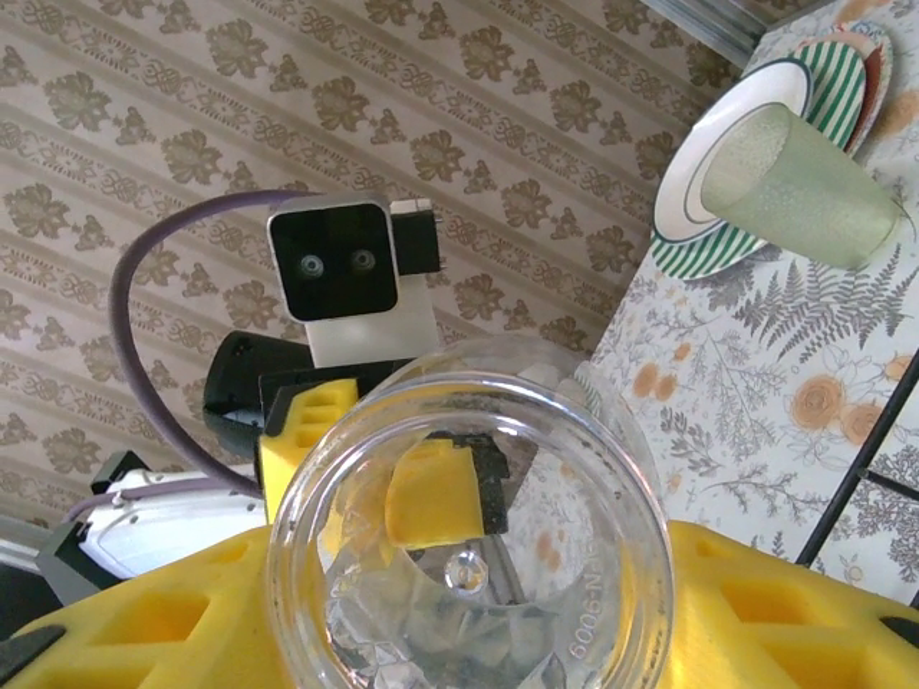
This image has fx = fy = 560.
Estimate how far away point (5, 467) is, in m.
0.741
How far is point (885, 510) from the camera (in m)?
0.313
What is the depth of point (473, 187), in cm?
74.6
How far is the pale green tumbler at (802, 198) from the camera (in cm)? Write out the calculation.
Actual span ≈ 13.2 cm
Edges: (720, 139), (874, 250)
Apparent span = √((874 − 720)² + (250 − 139)²) = 190 px
Depth = focal length × actual span / apparent span = 560 × 13.2 / 190 = 38.9 cm
